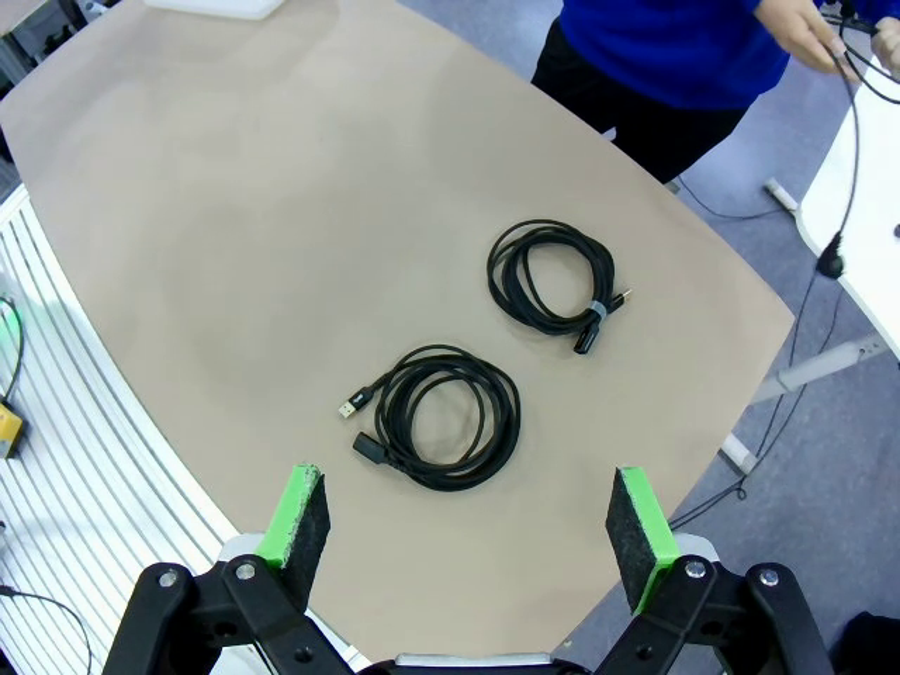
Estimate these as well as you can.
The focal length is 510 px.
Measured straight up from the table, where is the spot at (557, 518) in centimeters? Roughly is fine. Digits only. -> 0
